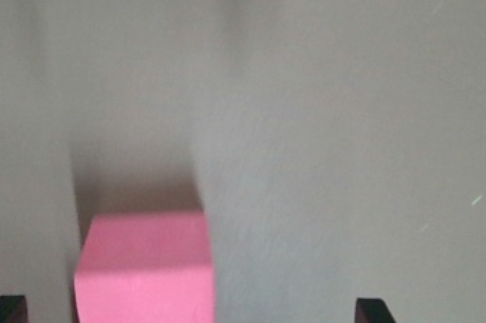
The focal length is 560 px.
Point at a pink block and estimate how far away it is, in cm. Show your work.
Location: (143, 272)
Edge pixels: (77, 305), (212, 298)
Size in the image = √((212 − 77)² + (305 − 298)²) = 135 px
Actual size ≈ 5.5 cm
Depth = focal length × actual size ÷ size in the image = 560 × 5.5 ÷ 135 = 22.8 cm
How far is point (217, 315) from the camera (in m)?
0.311
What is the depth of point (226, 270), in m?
0.305
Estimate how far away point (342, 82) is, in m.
0.287
